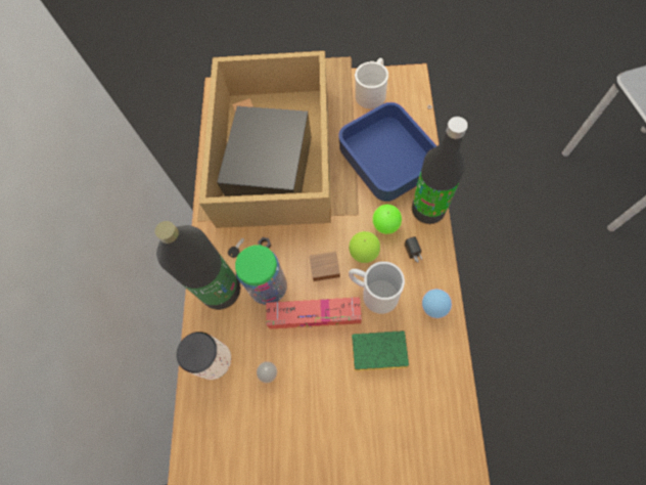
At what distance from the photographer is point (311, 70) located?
1077mm

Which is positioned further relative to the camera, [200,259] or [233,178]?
[233,178]

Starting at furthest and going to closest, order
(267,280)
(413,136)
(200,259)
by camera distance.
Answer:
1. (413,136)
2. (267,280)
3. (200,259)

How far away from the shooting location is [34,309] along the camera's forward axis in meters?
0.914

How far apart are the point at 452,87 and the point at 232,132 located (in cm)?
151.8

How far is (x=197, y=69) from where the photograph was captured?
2304mm

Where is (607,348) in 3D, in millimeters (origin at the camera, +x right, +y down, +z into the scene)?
(1051, 390, 1669)

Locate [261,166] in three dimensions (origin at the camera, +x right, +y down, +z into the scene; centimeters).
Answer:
(-13.0, -16.0, 95.2)

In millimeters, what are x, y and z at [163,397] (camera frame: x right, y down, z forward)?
(-538, 520, 1522)

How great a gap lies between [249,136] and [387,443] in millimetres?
677

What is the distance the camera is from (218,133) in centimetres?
102.6

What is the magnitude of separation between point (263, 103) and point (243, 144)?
0.705 feet

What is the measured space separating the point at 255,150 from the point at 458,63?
1.638 metres

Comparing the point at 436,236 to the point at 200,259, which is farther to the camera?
the point at 436,236

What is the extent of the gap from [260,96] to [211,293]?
55.9cm

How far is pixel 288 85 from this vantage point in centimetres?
112.4

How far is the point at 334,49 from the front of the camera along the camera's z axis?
7.546ft

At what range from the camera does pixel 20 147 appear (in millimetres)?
898

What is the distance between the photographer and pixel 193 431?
0.857 metres

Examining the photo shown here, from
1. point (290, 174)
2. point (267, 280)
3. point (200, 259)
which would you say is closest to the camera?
point (200, 259)

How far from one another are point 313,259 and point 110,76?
195.3 cm

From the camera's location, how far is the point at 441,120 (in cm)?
209.7
